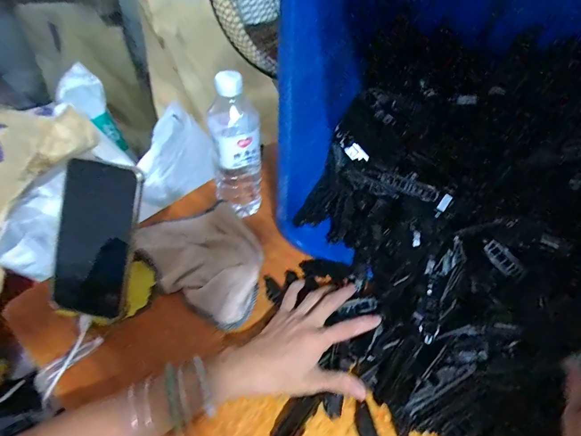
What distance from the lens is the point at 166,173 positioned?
72.4 cm

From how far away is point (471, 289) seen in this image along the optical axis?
0.389 m

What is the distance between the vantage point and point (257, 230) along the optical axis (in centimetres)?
56.4

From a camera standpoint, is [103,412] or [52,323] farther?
[52,323]

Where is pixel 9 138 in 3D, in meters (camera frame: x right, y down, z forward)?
(-0.603, -0.170, 0.741)

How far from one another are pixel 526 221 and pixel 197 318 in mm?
408

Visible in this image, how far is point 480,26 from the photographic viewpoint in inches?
15.68

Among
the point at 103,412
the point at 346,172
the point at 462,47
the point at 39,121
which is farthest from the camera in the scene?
the point at 39,121

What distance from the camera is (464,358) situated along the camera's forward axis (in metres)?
0.344

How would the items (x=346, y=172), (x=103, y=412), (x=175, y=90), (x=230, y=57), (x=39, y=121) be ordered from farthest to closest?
1. (x=230, y=57)
2. (x=175, y=90)
3. (x=39, y=121)
4. (x=346, y=172)
5. (x=103, y=412)

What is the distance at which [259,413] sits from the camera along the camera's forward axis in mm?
347

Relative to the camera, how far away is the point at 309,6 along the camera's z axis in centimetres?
30.9

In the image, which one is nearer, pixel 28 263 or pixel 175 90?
pixel 28 263

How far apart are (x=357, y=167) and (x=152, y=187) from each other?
429 mm

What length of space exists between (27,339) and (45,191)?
0.329 m

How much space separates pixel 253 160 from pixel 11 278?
1.441ft

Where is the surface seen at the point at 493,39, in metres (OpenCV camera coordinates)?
(0.233, -0.204, 0.396)

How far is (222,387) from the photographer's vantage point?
0.323 meters

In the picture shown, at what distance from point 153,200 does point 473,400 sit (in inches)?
25.33

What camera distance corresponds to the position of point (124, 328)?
41.4 centimetres

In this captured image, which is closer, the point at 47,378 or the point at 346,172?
the point at 47,378

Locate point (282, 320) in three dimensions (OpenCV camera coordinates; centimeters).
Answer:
(-0.8, 11.1, 37.3)

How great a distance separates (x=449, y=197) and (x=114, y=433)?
1.442 feet
